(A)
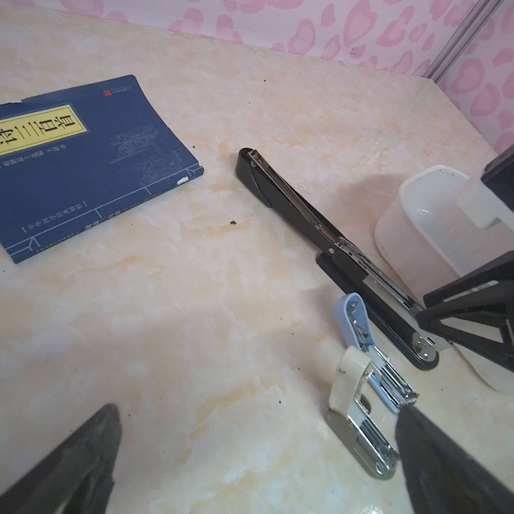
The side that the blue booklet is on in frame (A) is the left.
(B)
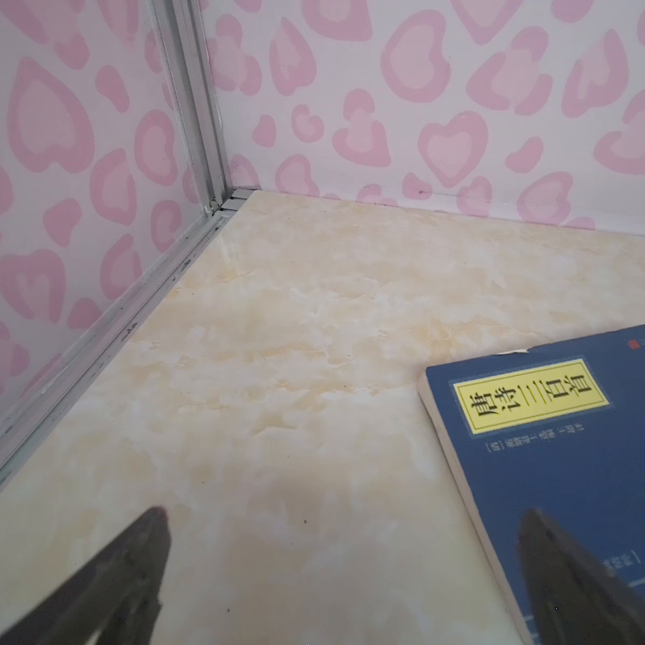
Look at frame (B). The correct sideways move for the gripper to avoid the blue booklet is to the left.
